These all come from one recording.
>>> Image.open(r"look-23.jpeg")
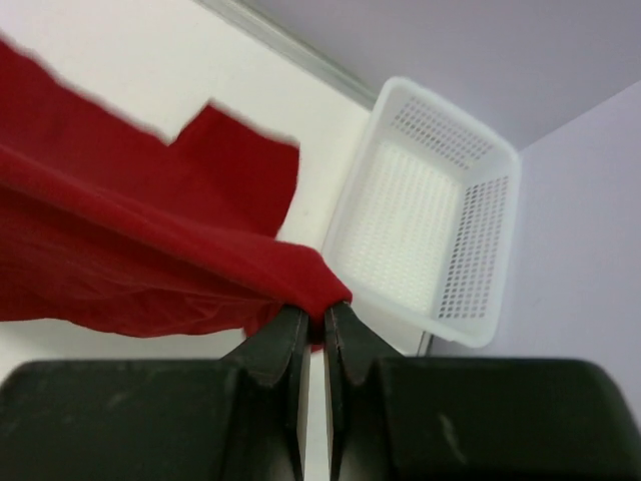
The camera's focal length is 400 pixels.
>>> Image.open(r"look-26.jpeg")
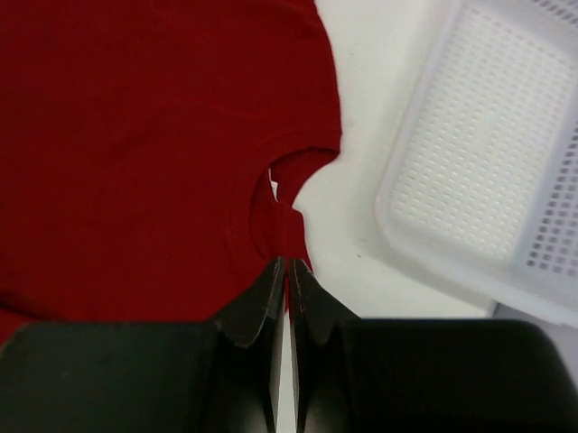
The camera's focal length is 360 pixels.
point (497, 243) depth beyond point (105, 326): 15.2 inches
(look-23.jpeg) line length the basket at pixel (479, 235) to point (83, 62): 24.8 inches
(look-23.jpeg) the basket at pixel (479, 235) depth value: 24.6 inches
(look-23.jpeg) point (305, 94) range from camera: 25.7 inches
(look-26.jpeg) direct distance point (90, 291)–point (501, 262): 17.6 inches
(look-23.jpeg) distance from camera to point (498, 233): 23.6 inches
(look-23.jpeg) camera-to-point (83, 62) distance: 20.9 inches
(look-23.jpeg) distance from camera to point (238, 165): 23.4 inches
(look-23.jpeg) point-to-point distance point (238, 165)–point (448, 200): 14.4 inches
